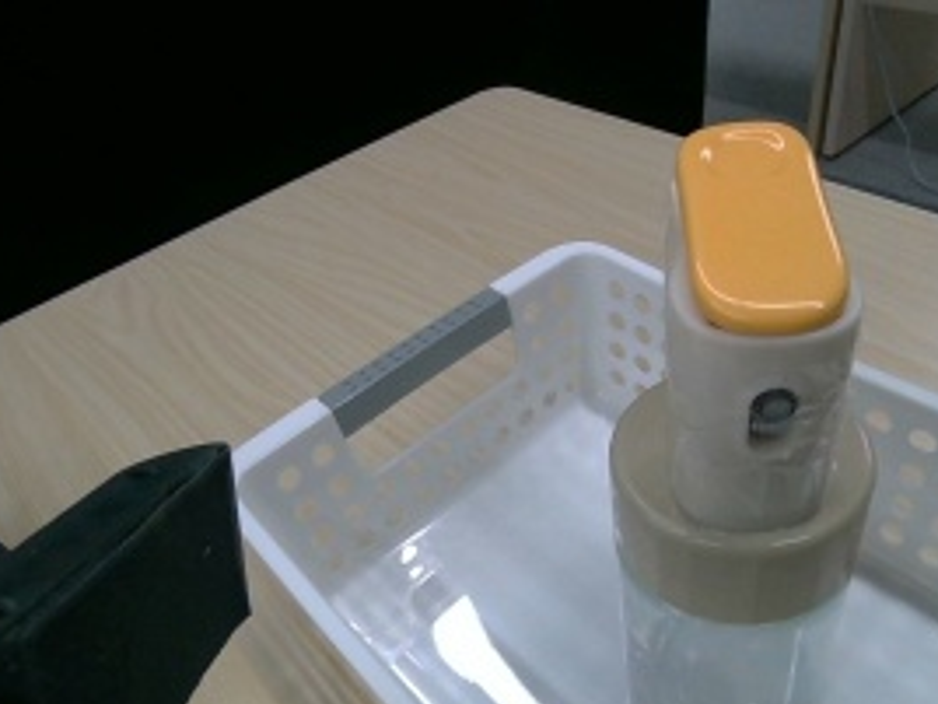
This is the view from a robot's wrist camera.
If the robot visits the orange oval cap at (764, 267) first and then the grey handle strip, which way does it travel between them, right or left?
left

If this photo were flipped horizontally, which side of the grey handle strip would the orange oval cap at (764, 267) appear on, right or left?
left

Would the orange oval cap at (764, 267) need a longer hook than the grey handle strip to pull it in to the camera?
no

Judging sizes from this photo as if everything were the same distance away, would you underestimate or overestimate the size of the orange oval cap at (764, 267) relative to the grey handle strip?
overestimate

If the image were displayed upside down on a monitor, which of the orange oval cap at (764, 267) or the grey handle strip would a viewer see further up the screen?
the grey handle strip

